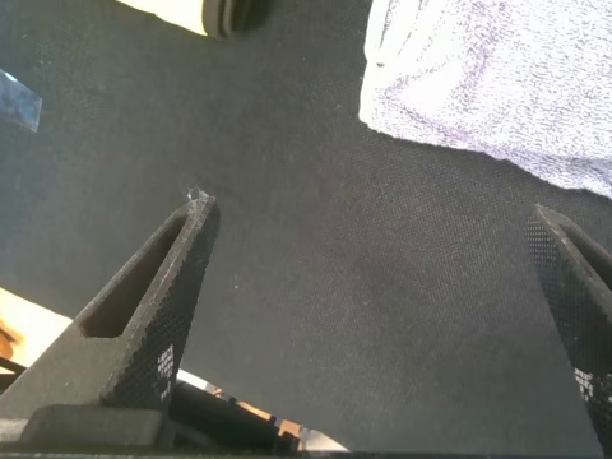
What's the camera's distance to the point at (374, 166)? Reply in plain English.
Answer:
The camera sees the point at (374, 166) at a depth of 23.7cm.
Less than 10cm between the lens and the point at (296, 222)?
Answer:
No
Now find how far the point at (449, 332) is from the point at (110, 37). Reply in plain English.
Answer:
A straight line from the point at (110, 37) to the point at (449, 332) would be 27.5cm long.
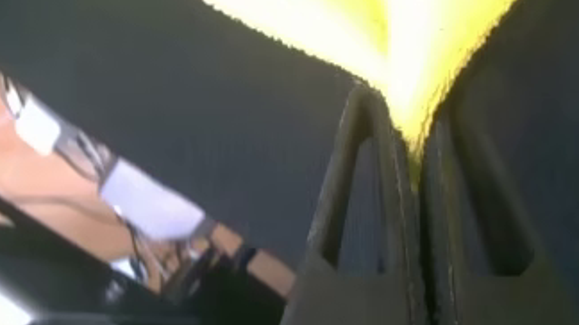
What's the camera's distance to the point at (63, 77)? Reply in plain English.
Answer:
The camera sees the point at (63, 77) at a depth of 25.8cm.
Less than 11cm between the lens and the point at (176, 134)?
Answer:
No
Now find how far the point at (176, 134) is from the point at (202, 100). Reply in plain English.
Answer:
A straight line from the point at (202, 100) to the point at (176, 134) would be 2.2cm long.
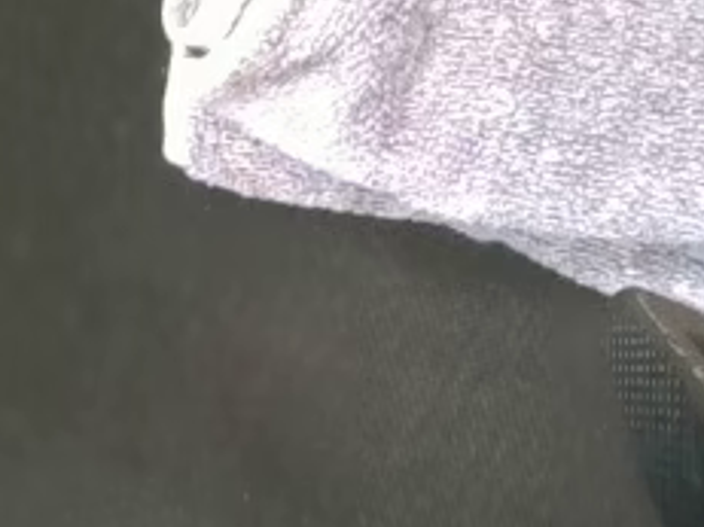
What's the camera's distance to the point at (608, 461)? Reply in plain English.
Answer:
The camera sees the point at (608, 461) at a depth of 25.8cm.
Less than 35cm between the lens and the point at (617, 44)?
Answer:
Yes
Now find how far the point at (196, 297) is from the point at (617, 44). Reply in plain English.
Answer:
A straight line from the point at (617, 44) to the point at (196, 297) would be 11.4cm long.
